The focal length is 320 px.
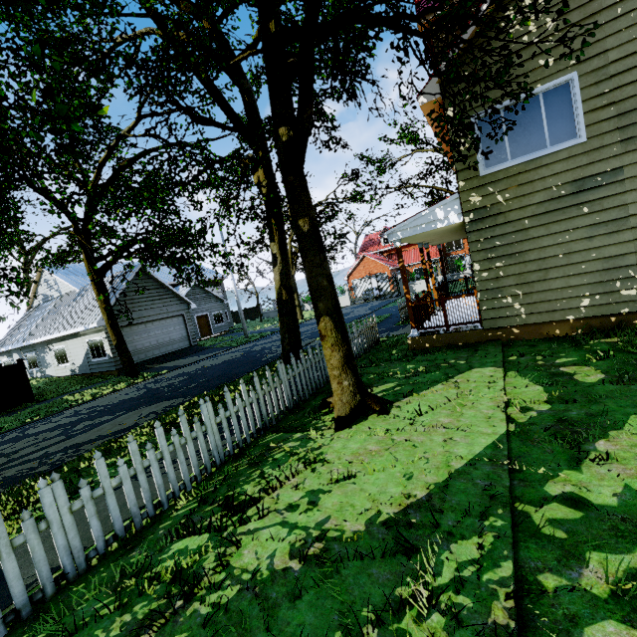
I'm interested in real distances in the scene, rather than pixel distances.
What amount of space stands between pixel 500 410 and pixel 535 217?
5.12 metres

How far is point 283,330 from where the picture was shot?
11859 mm

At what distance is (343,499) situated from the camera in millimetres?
3451

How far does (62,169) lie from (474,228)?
12258 millimetres

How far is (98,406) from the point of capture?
12133mm

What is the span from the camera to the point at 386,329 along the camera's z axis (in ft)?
46.4

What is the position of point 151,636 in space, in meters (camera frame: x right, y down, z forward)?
(-1.26, 2.40, 2.41)

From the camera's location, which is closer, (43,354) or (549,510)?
(549,510)

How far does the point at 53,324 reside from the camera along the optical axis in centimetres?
2233

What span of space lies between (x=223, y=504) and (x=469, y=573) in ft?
9.23

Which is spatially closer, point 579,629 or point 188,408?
point 579,629

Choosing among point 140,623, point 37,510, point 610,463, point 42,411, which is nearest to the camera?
point 140,623

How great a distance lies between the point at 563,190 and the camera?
22.8 ft

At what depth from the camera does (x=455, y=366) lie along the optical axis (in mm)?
6891

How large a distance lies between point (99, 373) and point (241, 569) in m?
21.6

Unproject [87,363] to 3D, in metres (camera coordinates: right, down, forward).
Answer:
(-14.86, 2.91, 20.45)

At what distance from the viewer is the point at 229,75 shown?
481 inches

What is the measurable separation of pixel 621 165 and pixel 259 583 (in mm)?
9304

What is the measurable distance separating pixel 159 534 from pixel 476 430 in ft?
13.3

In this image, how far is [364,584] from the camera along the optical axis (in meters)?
2.42

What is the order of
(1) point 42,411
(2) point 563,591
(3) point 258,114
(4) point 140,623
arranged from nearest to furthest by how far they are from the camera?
(2) point 563,591 → (4) point 140,623 → (3) point 258,114 → (1) point 42,411

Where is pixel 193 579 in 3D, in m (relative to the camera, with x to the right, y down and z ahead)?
(-1.07, 2.24, 2.74)

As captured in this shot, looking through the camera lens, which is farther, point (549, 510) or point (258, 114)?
point (258, 114)
